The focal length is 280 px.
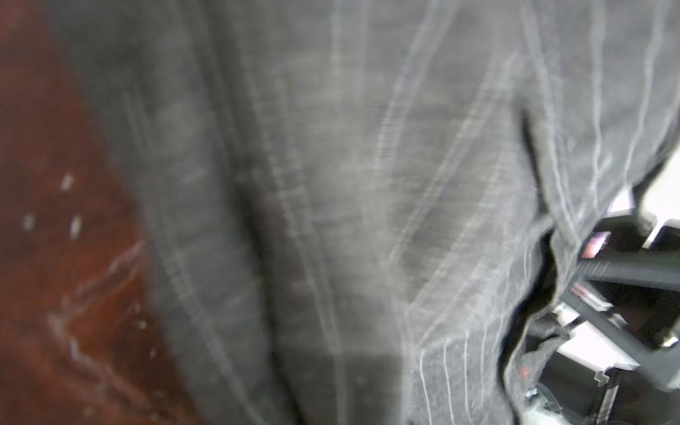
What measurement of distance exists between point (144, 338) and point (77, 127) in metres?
0.04

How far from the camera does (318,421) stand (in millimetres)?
65

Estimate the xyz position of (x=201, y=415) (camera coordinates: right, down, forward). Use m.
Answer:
(-0.038, 0.052, 0.075)

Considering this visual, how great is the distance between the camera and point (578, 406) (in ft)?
1.06

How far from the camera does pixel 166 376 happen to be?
6.8cm

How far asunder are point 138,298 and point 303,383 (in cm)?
4.1

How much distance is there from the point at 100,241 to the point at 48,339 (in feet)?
0.06

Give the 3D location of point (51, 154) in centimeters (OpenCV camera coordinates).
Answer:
(-4.8, -0.9, 4.8)

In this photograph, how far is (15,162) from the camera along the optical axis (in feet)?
0.15

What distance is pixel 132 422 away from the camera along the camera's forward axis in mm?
65

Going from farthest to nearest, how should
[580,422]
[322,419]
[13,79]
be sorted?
[580,422]
[322,419]
[13,79]

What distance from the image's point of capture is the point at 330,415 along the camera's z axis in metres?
0.07

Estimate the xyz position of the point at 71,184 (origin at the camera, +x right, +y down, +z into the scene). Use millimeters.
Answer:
(-47, -5, 50)

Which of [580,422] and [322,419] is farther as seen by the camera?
[580,422]

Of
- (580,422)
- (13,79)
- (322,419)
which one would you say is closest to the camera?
(13,79)

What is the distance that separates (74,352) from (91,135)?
0.130 feet

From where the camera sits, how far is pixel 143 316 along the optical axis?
62 mm

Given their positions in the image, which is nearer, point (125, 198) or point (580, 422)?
point (125, 198)

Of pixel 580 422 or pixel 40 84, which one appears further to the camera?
pixel 580 422

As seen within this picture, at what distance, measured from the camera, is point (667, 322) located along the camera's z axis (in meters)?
0.14

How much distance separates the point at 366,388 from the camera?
2.50 inches
